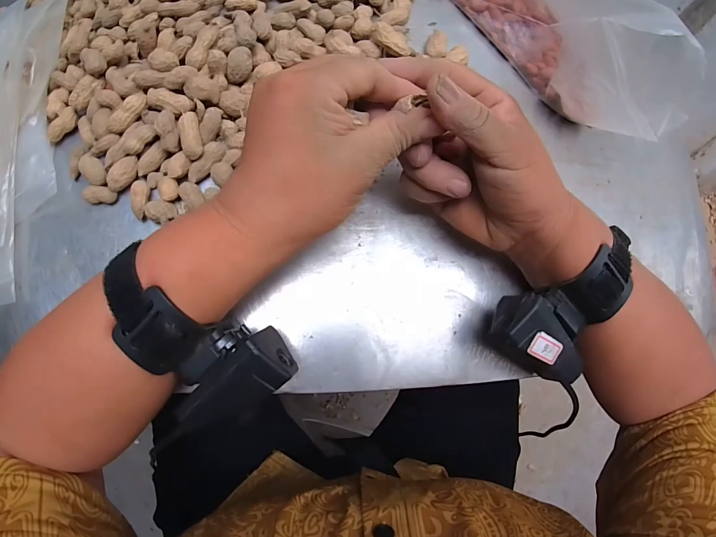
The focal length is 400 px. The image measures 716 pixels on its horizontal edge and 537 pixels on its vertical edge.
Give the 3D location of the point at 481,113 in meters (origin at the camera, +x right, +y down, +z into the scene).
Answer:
(0.058, -0.072, 0.169)

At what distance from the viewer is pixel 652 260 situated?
0.290 metres

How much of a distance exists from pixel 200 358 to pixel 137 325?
0.132ft

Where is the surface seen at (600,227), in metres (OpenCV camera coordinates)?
(0.145, -0.026, 0.205)

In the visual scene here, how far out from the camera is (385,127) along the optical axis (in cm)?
17.7

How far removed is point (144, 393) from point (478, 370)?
205 mm

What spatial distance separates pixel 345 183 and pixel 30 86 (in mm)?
287

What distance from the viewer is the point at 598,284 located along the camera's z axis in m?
0.198

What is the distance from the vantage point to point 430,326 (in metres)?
0.248

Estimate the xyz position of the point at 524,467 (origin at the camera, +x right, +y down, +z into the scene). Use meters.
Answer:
(0.529, 0.597, 1.042)

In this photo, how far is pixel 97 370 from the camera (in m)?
0.152

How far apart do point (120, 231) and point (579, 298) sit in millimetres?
295

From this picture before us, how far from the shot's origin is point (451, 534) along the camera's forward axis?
18.9cm

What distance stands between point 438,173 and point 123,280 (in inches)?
6.54

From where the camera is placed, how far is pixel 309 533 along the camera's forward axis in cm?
19.3

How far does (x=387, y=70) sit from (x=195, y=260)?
12.7 cm

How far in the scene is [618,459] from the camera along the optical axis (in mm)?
224

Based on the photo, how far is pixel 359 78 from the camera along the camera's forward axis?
0.162 m
